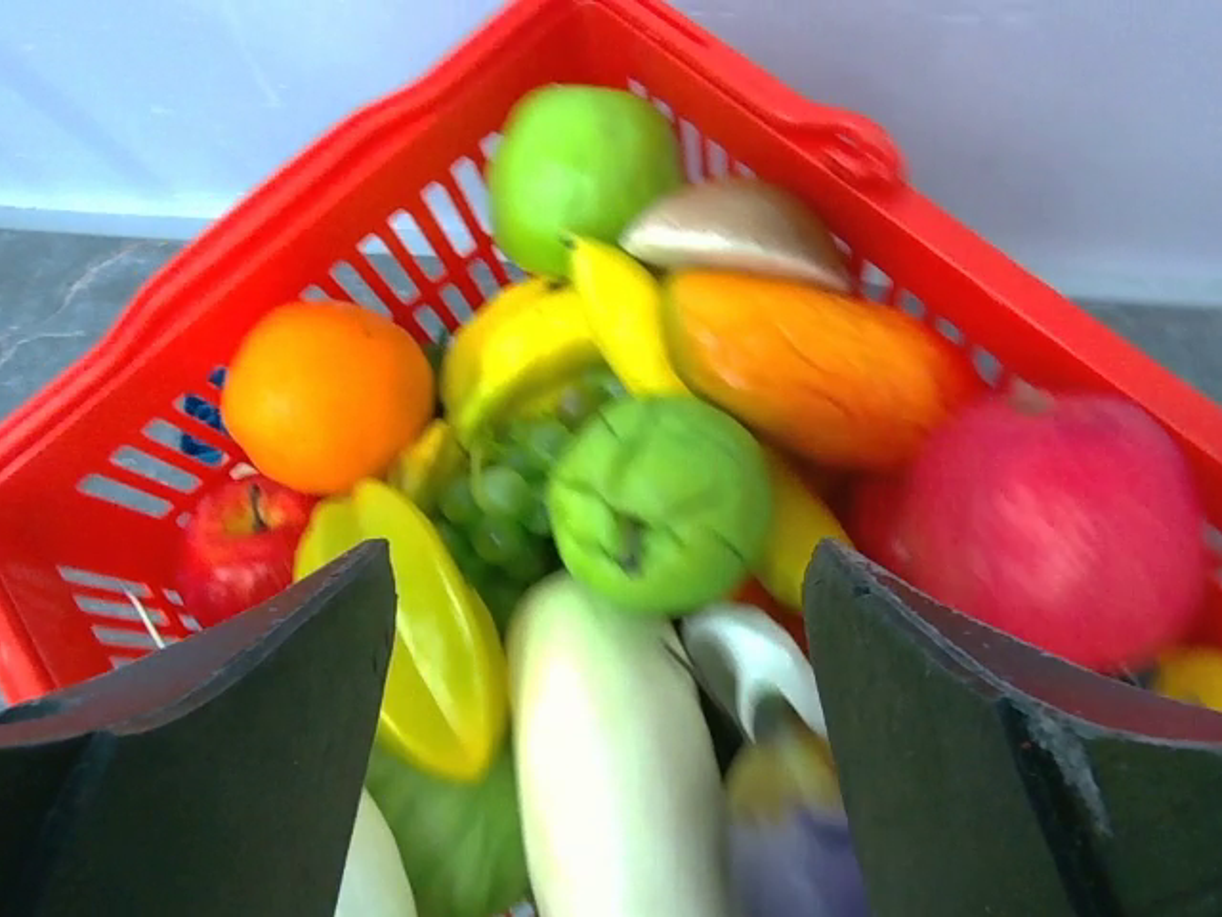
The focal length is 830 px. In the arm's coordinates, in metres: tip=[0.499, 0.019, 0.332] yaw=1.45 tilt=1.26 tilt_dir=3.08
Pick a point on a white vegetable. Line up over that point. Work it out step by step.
White vegetable: at (613, 744)
Spot straight below the gripper: (668, 650)
Gap right in the picture ≈ -0.016 m
Gap up in the picture ≈ -0.029 m
Picture right, in the arm's axes = (cos(yaw), sin(yaw)) = (cos(1.45), sin(1.45)) = (0.121, 0.993)
Picture up, in the arm's axes = (-sin(yaw), cos(yaw)) = (-0.993, 0.121)
Move = gap right · picture right + gap up · picture up = -0.016 · (0.121, 0.993) + (-0.029) · (-0.993, 0.121) = (0.027, -0.019) m
Target = tip + move = (0.499, 0.019) + (0.027, -0.019) = (0.526, 0.000) m
Distance to move = √(0.027² + (-0.019)²) = 0.033 m
Already lined up (within 0.02 m)? 0.033 ≥ 0.02, so no
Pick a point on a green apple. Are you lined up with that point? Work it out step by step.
Green apple: at (585, 163)
Spot straight below the gripper: (668, 650)
Gap right in the picture ≈ -0.022 m
Gap up in the picture ≈ 0.168 m
Picture right, in the arm's axes = (cos(yaw), sin(yaw)) = (cos(1.45), sin(1.45)) = (0.121, 0.993)
Picture up, in the arm's axes = (-sin(yaw), cos(yaw)) = (-0.993, 0.121)
Move = gap right · picture right + gap up · picture up = -0.022 · (0.121, 0.993) + 0.168 · (-0.993, 0.121) = (-0.169, -0.002) m
Target = tip + move = (0.499, 0.019) + (-0.169, -0.002) = (0.330, 0.017) m
Distance to move = √((-0.169)² + (-0.002)²) = 0.169 m
Lined up (within 0.02 m)? 0.169 ≥ 0.02, so no
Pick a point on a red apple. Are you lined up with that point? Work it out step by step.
Red apple: at (1047, 535)
Spot straight below the gripper: (668, 650)
Gap right in the picture ≈ 0.101 m
Gap up in the picture ≈ 0.018 m
Picture right, in the arm's axes = (cos(yaw), sin(yaw)) = (cos(1.45), sin(1.45)) = (0.121, 0.993)
Picture up, in the arm's axes = (-sin(yaw), cos(yaw)) = (-0.993, 0.121)
Move = gap right · picture right + gap up · picture up = 0.101 · (0.121, 0.993) + 0.018 · (-0.993, 0.121) = (-0.006, 0.102) m
Target = tip + move = (0.499, 0.019) + (-0.006, 0.102) = (0.493, 0.121) m
Distance to move = √((-0.006)² + 0.102²) = 0.102 m
Lined up (within 0.02 m)? 0.102 ≥ 0.02, so no
